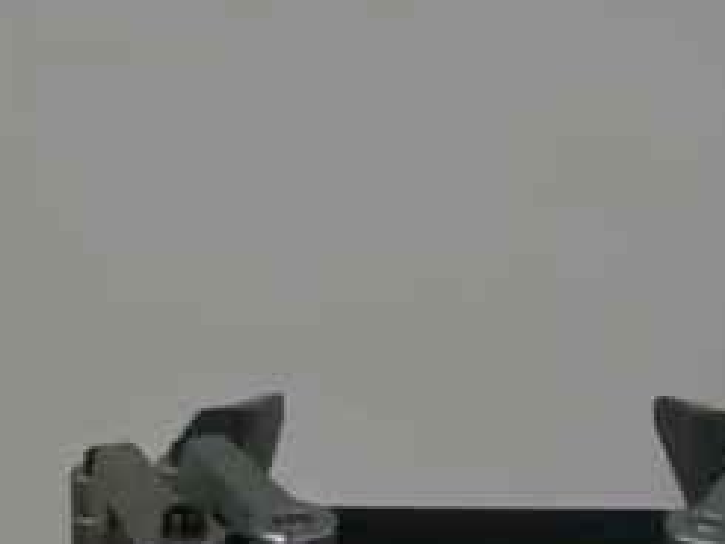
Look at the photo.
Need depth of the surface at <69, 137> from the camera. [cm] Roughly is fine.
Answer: 43
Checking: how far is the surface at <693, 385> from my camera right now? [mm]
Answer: 293
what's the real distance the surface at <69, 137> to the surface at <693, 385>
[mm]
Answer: 285
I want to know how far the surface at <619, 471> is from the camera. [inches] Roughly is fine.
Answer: 11
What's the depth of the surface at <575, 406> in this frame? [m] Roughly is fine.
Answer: 0.29
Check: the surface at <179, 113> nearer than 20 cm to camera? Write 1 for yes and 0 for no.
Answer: 0
